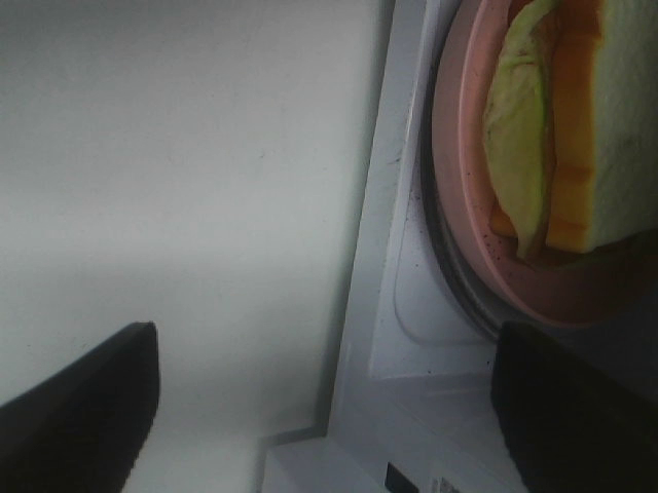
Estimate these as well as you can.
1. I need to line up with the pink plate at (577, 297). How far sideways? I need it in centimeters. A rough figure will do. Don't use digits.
fourteen centimetres to the right
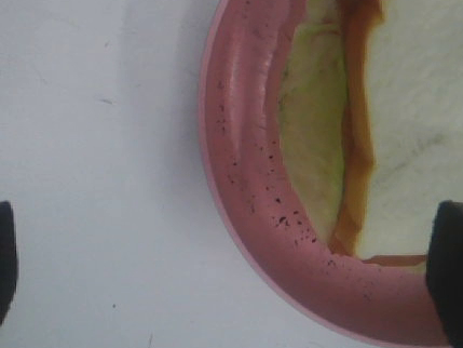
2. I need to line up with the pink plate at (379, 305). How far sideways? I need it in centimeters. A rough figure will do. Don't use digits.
seven centimetres to the right
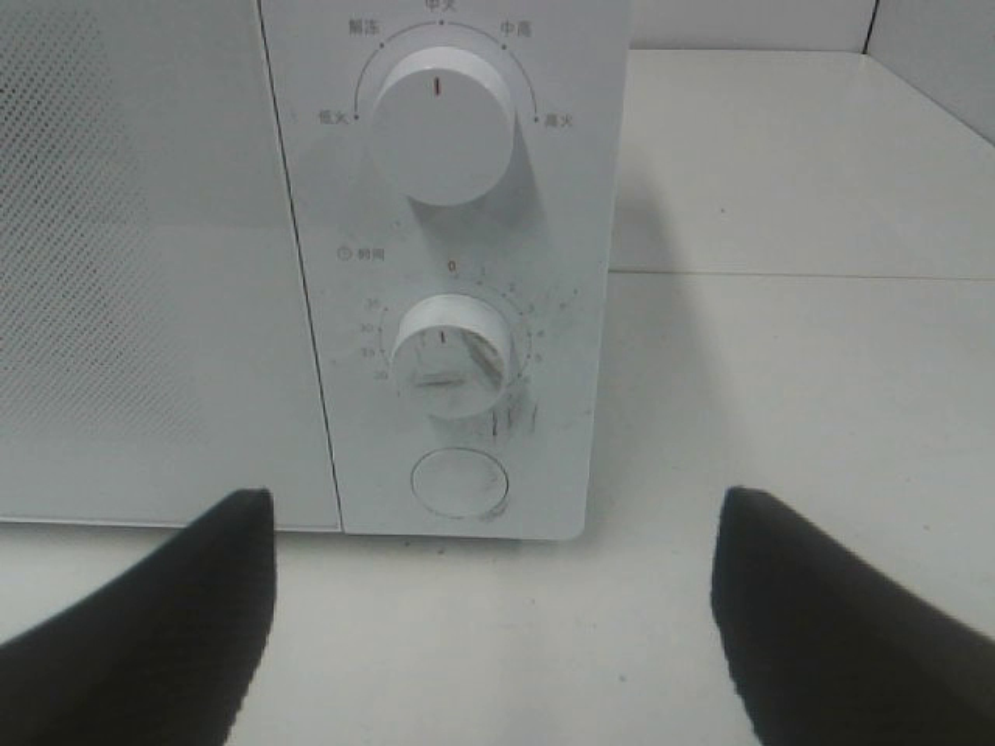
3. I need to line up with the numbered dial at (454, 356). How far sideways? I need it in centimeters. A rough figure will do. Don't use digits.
one centimetre to the left
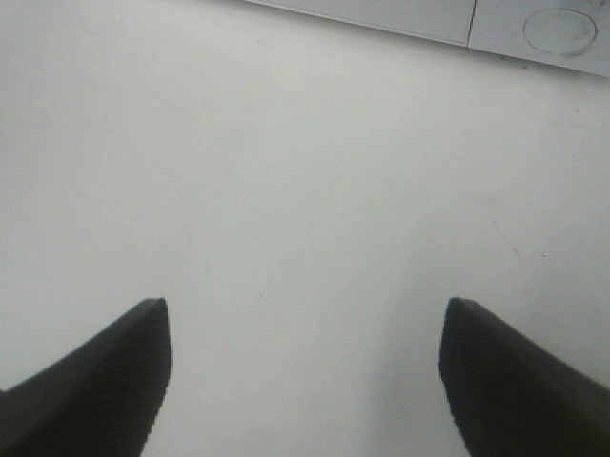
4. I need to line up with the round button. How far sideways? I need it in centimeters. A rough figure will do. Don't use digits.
fourteen centimetres to the right
